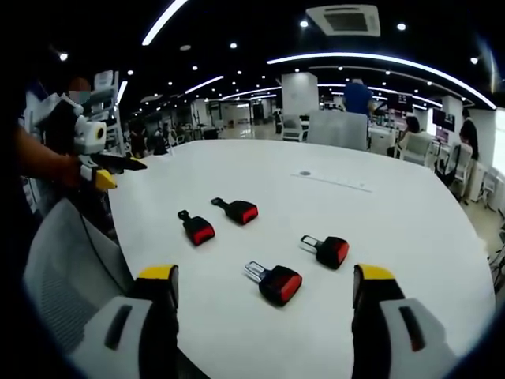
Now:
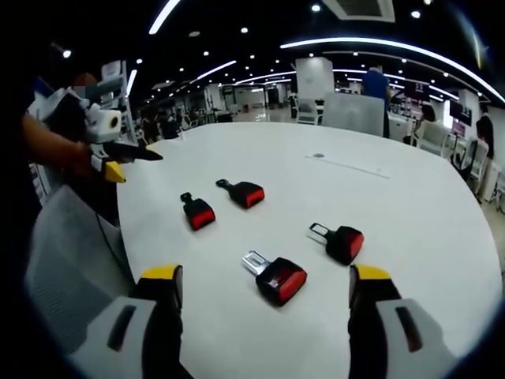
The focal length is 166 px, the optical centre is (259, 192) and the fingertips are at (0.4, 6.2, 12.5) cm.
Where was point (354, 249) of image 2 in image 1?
[341, 256]
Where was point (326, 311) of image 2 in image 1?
[321, 309]
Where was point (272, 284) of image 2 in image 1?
[273, 288]
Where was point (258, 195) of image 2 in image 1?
[252, 212]
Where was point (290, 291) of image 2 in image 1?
[290, 293]
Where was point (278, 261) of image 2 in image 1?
[276, 269]
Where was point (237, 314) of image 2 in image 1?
[243, 316]
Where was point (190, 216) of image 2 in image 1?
[191, 233]
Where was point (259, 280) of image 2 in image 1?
[262, 285]
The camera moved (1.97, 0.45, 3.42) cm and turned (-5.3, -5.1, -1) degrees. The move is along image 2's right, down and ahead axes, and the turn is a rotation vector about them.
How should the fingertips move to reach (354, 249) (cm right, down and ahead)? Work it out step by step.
In image 1: (341, 256)
Lens distortion: too large to triangulate
Depth ≈ 18.9 cm
Right of the camera ≈ 12.9 cm
Down from the camera ≈ 7.6 cm
From the fingertips = (right, down, depth) - fingertips = (12.9, 7.6, 18.9) - (0.4, 6.2, 12.5) = (12.5, 1.4, 6.4) cm
Between the fingers? no
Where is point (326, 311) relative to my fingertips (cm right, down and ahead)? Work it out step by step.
In image 1: (321, 309)
Lens distortion: too large to triangulate
Depth ≈ 14.5 cm
Right of the camera ≈ 7.8 cm
Down from the camera ≈ 13.8 cm
From the fingertips = (right, down, depth) - fingertips = (7.8, 13.8, 14.5) - (0.4, 6.2, 12.5) = (7.4, 7.6, 2.0) cm
Between the fingers? no
